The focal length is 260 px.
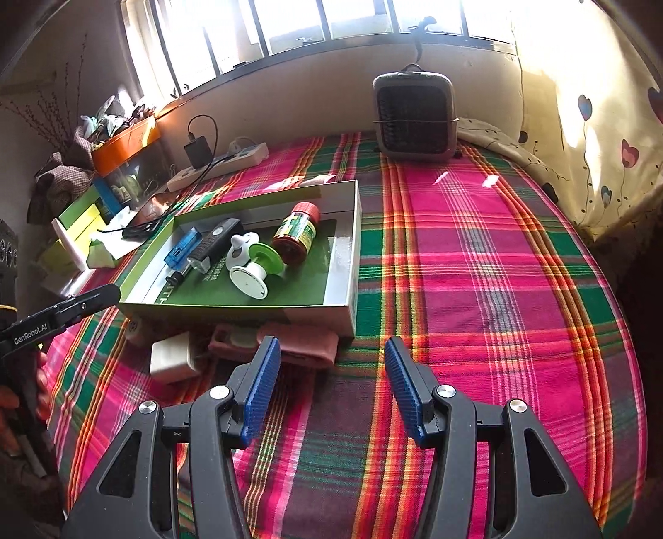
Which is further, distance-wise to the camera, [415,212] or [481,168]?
[481,168]

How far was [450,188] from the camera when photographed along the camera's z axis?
266 mm

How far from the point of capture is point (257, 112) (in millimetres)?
486

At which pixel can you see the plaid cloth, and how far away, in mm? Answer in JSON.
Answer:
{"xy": [477, 256], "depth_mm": 187}

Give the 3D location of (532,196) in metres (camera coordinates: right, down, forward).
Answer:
(0.252, -0.102, 0.231)

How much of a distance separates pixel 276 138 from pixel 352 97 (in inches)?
8.03

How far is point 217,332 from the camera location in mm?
162

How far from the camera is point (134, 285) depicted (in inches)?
8.82

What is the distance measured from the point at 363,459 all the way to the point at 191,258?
231mm

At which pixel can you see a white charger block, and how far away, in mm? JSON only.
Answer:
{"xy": [172, 360], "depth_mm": 152}

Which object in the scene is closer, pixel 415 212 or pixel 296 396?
pixel 296 396

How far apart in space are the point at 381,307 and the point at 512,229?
16.0cm

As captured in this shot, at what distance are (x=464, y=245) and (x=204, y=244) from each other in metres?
0.249

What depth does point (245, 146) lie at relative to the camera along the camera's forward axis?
49.9cm

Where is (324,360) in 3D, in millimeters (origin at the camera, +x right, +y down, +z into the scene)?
(-3, 46, 140)

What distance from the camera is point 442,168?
30.6 cm

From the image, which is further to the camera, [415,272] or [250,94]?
[250,94]

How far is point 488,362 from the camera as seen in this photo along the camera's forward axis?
0.128 meters

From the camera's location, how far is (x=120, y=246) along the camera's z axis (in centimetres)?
31.6
